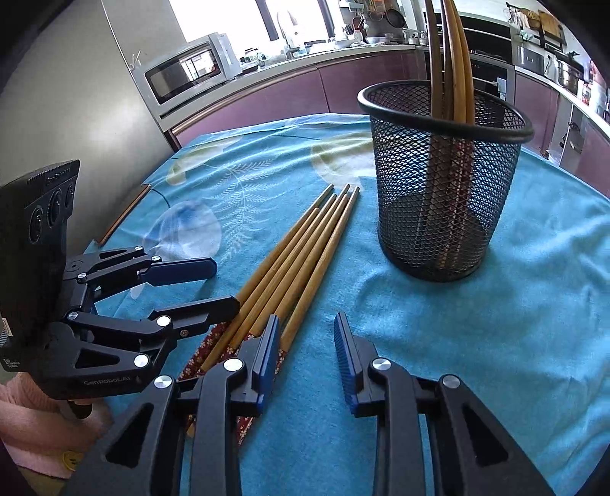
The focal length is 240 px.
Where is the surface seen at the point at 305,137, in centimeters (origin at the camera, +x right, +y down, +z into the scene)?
(-0.1, -17.2, 28.6)

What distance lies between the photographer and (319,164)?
0.235 m

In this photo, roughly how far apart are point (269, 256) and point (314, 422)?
0.114 metres

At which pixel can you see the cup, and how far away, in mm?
(442, 183), 81 mm

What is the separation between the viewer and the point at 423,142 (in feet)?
0.237

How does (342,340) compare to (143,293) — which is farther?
(143,293)

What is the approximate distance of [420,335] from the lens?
0.111m

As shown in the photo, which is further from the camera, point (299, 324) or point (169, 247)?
point (169, 247)

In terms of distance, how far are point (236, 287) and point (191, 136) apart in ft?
2.278

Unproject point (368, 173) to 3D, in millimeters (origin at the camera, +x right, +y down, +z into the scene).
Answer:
(59, -87, 206)

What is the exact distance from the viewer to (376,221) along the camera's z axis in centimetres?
17.0

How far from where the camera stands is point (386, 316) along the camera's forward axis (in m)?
0.125

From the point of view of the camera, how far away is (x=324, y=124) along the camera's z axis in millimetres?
289

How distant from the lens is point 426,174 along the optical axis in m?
0.083

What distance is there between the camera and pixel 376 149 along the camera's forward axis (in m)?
0.103

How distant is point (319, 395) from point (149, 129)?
68.1 centimetres

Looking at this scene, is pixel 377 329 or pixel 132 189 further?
pixel 132 189

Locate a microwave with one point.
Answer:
[187,72]

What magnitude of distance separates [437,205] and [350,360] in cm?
7.6
